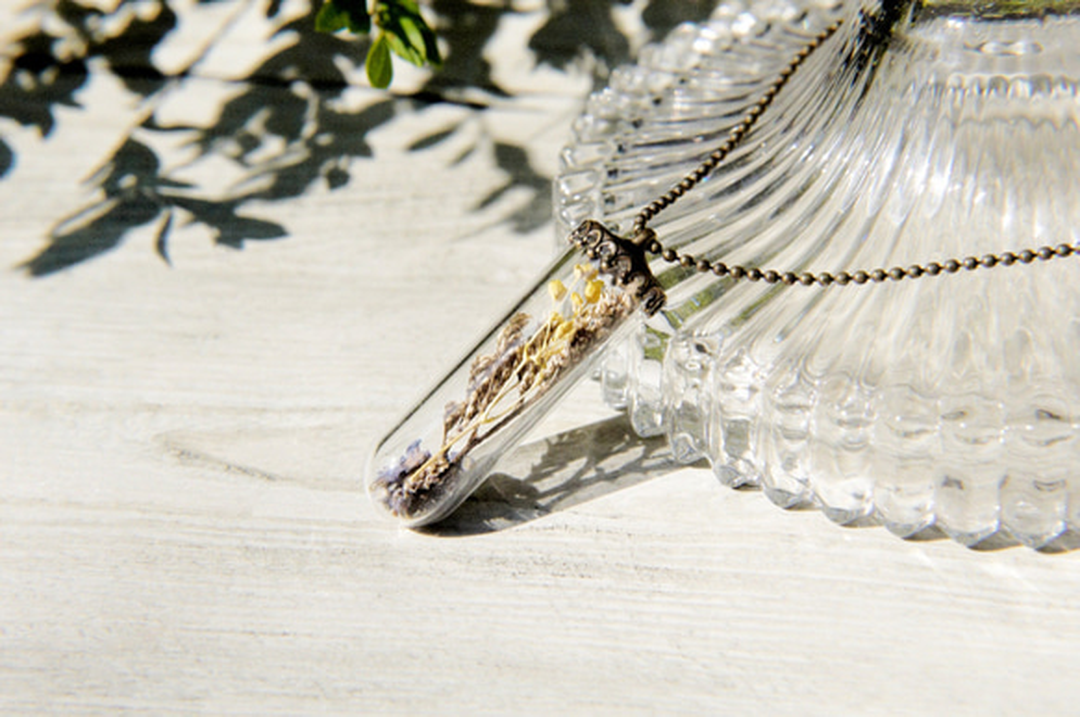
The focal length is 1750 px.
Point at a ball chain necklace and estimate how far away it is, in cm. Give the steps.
Pixel: (575, 338)
Opposite edges: (369, 471), (1075, 249)
Span in pixels = sqrt((1075 - 369)^2 + (471 - 249)^2) = 740 px
Physical span: about 9.8 cm
Depth = focal length * physical span / span in pixels = 1750 * 9.8 / 740 = 23.2 cm
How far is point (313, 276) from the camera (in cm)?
29.4
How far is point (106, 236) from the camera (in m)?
0.305
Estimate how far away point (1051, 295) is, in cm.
22.7
